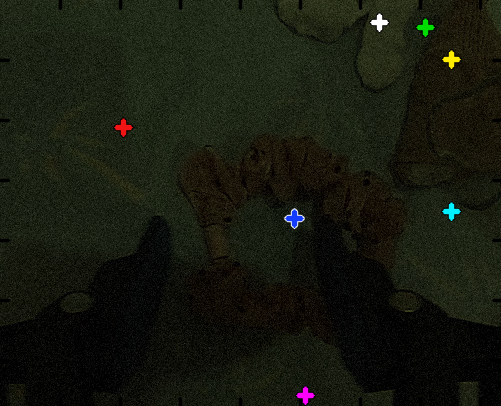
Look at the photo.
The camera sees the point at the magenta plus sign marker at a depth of 12.0 cm.
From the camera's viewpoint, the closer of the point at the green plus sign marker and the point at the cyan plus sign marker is the point at the cyan plus sign marker.
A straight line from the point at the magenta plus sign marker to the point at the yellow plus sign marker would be 14.5 cm long.
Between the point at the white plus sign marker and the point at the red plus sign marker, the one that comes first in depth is the point at the red plus sign marker.
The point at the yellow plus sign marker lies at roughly 15.3 cm from the camera.
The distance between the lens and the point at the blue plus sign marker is 13.9 cm.
